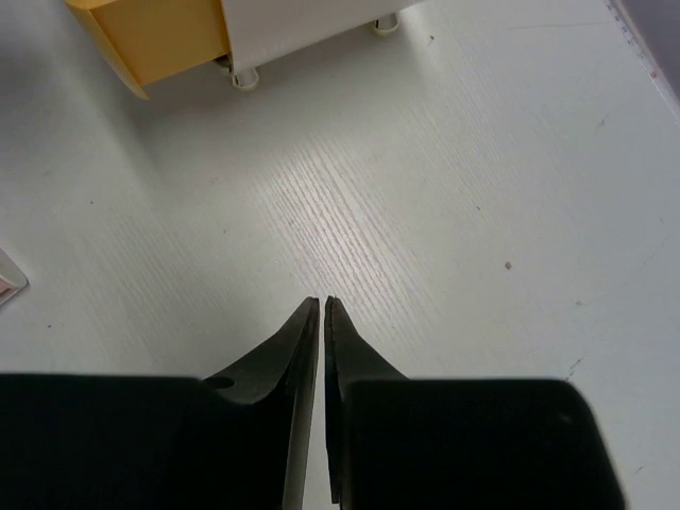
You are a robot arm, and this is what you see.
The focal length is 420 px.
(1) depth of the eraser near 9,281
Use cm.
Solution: 28.7 centimeters
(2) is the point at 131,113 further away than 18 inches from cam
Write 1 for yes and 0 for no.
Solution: 0
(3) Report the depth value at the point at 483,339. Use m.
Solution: 0.350 meters
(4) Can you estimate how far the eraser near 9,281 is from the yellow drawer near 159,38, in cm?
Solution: 21.2 centimeters
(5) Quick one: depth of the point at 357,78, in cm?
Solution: 34.7 centimeters
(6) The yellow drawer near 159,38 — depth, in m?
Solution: 0.188 meters
